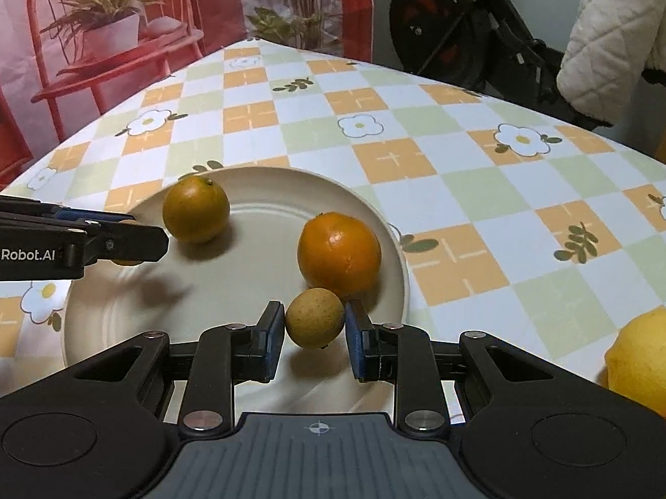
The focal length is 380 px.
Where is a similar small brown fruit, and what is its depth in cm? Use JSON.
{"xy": [314, 316], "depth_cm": 13.4}
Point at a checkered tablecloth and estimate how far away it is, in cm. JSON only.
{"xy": [458, 172], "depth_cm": 28.4}
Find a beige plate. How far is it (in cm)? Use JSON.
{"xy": [261, 192], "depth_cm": 25.9}
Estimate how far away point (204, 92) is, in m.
0.429
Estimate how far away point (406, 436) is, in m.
0.055
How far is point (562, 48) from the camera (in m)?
0.955
